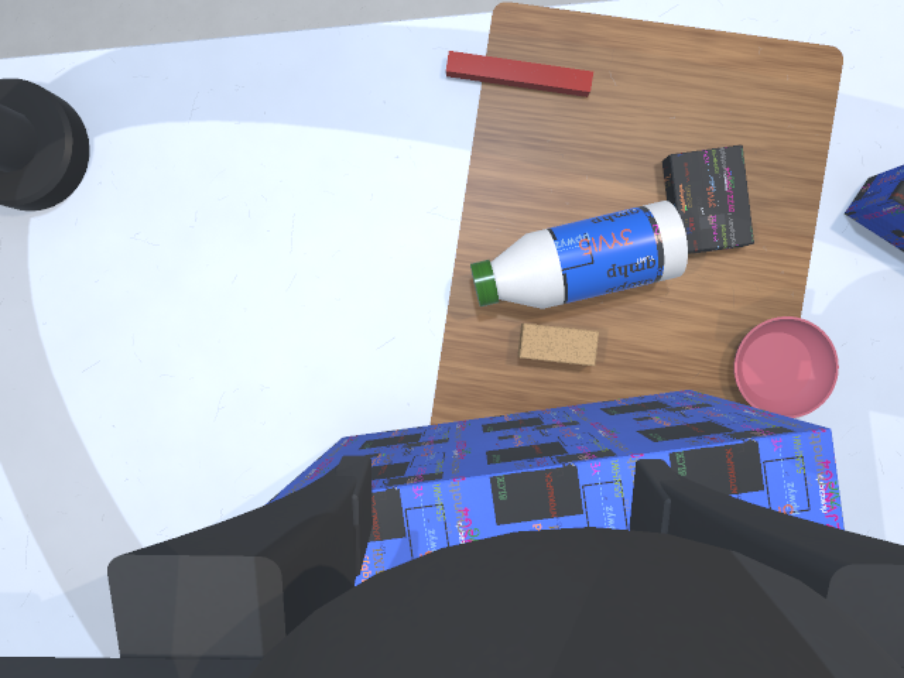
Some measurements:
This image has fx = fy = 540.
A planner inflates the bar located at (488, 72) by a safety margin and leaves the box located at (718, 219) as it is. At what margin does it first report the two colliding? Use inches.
2.8
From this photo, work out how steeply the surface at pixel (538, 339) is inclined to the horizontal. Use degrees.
0
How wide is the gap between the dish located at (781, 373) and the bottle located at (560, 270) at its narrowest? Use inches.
2.6
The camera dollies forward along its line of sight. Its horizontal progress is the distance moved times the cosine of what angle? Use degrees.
88
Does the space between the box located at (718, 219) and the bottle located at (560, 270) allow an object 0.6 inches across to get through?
no
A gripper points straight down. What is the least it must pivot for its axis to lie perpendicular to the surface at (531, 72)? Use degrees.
0
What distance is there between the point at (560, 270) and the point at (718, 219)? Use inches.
4.9
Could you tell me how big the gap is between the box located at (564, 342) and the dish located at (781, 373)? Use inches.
3.8
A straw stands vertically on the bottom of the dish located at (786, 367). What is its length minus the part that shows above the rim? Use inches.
0.5
